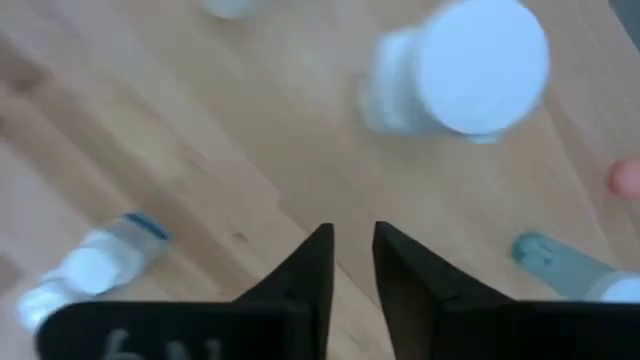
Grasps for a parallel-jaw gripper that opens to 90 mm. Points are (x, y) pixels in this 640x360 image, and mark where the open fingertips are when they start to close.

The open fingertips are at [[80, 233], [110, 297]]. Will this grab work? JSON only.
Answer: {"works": true}

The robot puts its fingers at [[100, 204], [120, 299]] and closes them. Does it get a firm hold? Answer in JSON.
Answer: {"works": true}

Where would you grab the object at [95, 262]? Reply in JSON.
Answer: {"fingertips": [[78, 232], [107, 298]]}

